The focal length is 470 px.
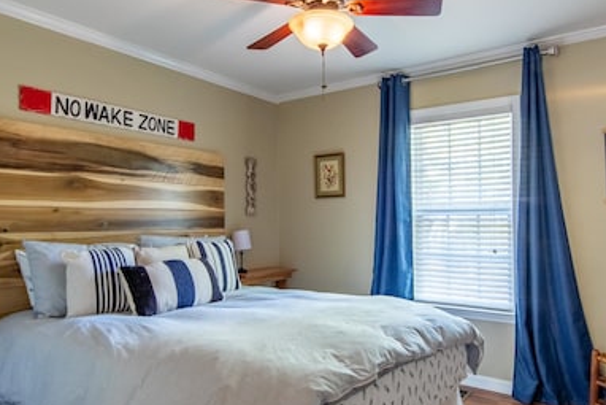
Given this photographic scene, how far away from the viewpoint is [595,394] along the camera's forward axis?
273cm

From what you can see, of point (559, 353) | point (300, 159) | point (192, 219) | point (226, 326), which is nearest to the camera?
point (226, 326)

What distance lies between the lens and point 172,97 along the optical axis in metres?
3.80

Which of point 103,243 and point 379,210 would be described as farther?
point 379,210

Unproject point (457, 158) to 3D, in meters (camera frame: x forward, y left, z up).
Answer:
(3.70, -1.25, 0.36)

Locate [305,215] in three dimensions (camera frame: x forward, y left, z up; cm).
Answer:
(454, -3, -12)

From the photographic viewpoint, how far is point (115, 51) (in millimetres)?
3413

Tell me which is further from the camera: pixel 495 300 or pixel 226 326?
pixel 495 300

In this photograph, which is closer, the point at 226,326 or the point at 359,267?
the point at 226,326

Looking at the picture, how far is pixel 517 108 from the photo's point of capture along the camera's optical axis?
11.0 feet

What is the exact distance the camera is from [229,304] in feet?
9.04

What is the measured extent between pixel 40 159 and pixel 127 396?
1.79m

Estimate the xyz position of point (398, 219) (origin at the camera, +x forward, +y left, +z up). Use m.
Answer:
(3.81, -0.80, -0.14)

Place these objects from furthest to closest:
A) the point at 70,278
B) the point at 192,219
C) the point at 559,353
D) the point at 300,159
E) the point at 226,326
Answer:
the point at 300,159 → the point at 192,219 → the point at 559,353 → the point at 70,278 → the point at 226,326

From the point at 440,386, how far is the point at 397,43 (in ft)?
7.62

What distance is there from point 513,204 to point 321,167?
5.80 feet

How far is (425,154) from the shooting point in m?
3.87

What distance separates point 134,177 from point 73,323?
54.5 inches

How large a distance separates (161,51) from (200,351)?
2.58 m

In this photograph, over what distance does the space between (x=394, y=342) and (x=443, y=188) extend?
6.87 feet

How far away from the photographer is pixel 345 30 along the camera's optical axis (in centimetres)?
218

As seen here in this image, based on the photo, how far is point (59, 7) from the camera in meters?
2.90

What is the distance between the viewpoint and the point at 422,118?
12.6 feet
